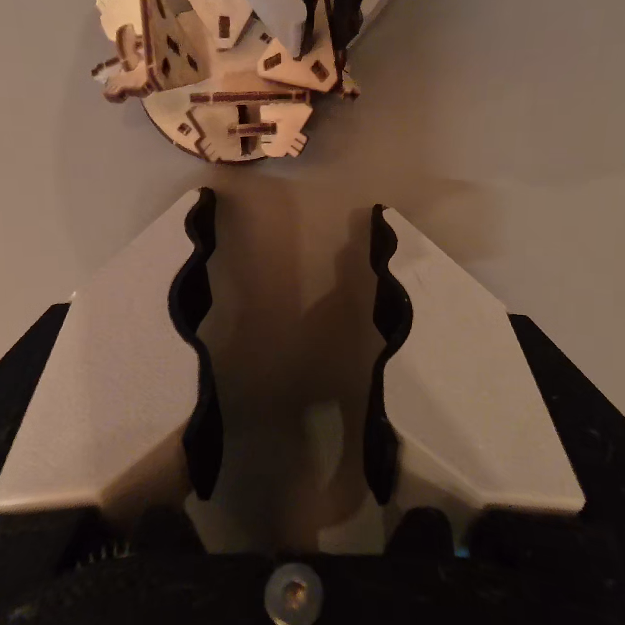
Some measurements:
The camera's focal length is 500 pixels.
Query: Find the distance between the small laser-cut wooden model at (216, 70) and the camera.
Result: Its depth is about 138 mm.
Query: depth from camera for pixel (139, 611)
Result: Around 53 mm.
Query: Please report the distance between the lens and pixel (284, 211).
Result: Close to 152 mm.
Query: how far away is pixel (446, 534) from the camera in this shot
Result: Close to 63 mm.
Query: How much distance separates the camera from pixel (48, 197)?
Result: 140 mm from the camera.
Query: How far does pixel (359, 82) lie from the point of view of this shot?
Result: Estimated at 161 mm.
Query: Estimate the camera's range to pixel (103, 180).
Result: 144 mm.
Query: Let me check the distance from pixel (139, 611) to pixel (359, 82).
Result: I'd say 156 mm.
